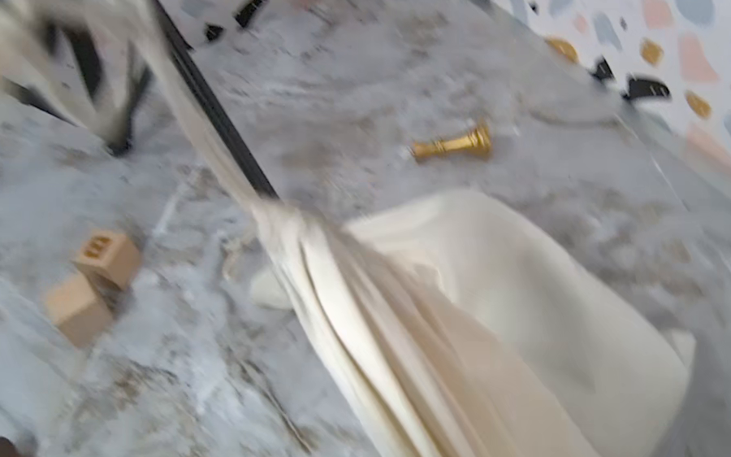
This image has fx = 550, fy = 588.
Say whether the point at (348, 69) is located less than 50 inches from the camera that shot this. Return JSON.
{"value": true}
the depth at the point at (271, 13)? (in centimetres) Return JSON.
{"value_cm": 70.8}
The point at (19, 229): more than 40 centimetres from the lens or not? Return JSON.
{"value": true}
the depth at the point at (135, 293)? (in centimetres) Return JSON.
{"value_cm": 42.3}
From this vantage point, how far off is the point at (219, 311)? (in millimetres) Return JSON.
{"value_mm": 406}
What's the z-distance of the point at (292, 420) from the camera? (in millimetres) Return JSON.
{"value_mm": 350}
